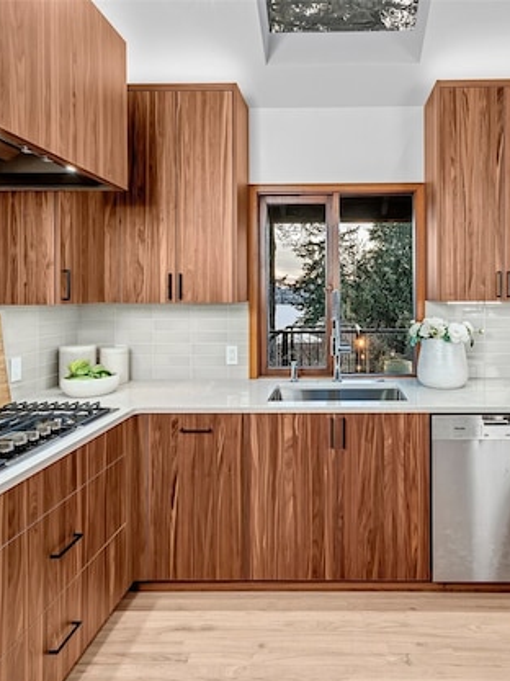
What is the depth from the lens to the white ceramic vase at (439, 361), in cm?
330.5
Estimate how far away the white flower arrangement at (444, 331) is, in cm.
329.9
